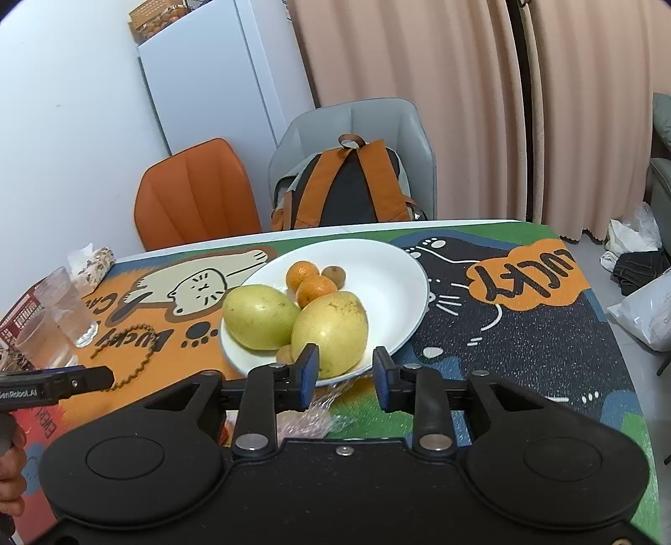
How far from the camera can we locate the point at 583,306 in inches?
9.98

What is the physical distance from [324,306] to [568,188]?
162.4 cm

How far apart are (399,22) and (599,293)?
153.8cm

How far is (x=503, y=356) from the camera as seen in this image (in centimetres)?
24.0

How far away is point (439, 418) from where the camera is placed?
0.066 meters

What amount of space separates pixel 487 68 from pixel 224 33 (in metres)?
1.091

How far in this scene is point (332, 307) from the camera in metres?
0.244

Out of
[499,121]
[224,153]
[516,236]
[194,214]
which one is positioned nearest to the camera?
[516,236]

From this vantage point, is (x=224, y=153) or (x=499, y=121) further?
(x=499, y=121)

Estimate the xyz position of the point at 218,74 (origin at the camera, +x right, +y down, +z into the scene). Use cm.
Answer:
(-45.6, -72.8, 89.1)

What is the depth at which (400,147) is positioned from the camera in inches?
28.30

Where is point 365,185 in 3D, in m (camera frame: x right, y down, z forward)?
(0.048, -0.209, 0.697)

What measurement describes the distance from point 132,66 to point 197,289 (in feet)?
3.825

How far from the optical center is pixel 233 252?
0.518 meters

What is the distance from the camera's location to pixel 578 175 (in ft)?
3.958

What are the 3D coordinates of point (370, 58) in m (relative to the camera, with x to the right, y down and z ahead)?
(0.116, -0.992, 1.169)

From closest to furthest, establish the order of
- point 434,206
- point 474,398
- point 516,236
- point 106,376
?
point 474,398, point 106,376, point 516,236, point 434,206

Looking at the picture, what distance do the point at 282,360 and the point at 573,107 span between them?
5.283 ft

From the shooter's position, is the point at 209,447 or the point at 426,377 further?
the point at 426,377

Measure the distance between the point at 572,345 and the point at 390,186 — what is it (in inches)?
20.90

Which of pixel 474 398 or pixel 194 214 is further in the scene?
pixel 194 214

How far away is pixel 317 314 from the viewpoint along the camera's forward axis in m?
0.242

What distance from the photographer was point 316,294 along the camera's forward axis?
302mm
